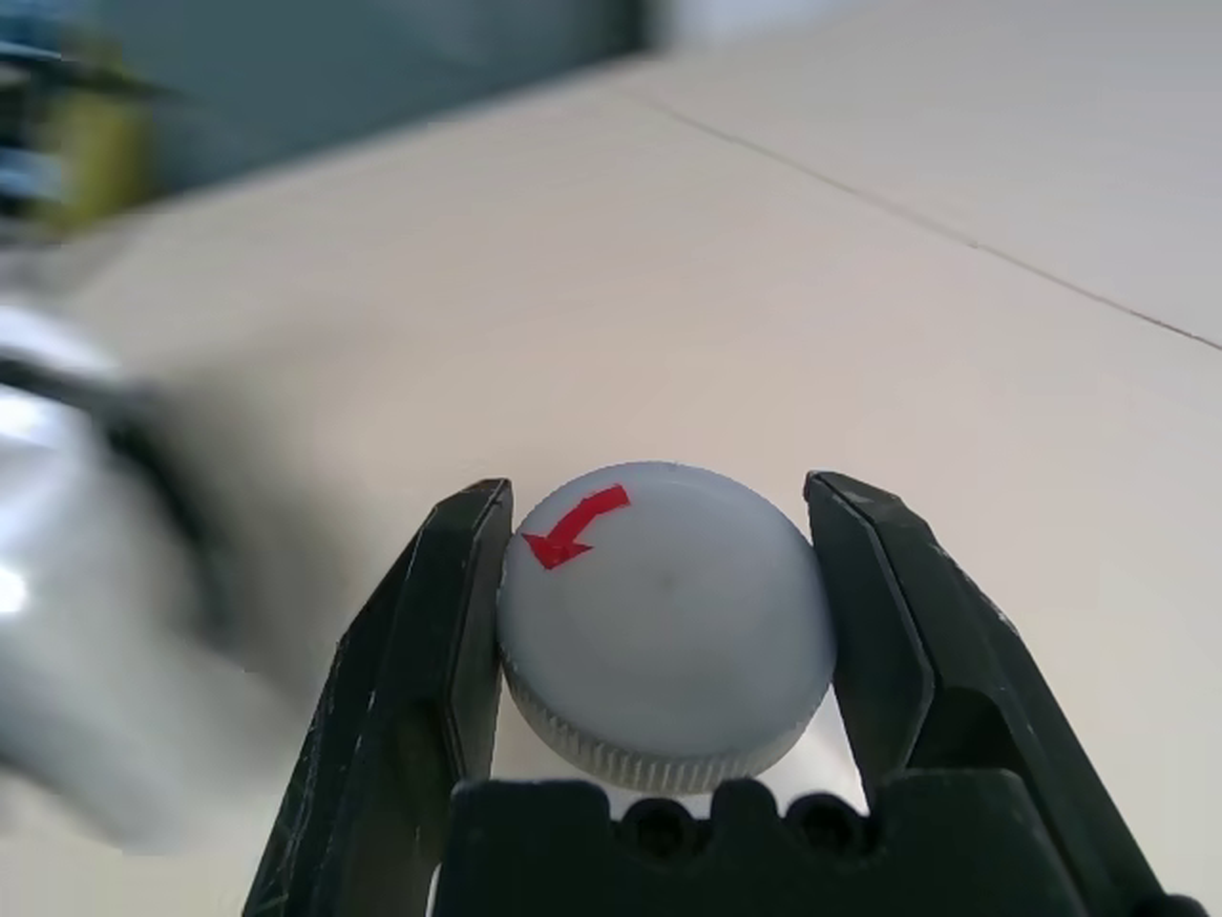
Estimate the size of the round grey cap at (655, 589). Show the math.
True size ≈ 5.1 cm
Opposite edges: (628, 464), (701, 792)
Apparent size = √((701 − 628)² + (792 − 464)²) = 336 px
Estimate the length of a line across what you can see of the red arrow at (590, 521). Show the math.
True size ≈ 1.7 cm
Opposite edges: (535, 555), (628, 499)
Apparent size = √((628 − 535)² + (555 − 499)²) = 109 px
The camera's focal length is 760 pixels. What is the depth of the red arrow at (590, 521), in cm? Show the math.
Depth = focal length × true size / apparent size = 760 × 1.7 / 109 = 11.9 cm
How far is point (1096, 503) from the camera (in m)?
0.319
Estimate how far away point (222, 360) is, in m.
0.476
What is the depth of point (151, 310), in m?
0.535
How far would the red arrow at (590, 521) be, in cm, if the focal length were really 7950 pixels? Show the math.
Depth = focal length × true size / apparent size = 7950 × 1.7 / 109 = 124.0 cm
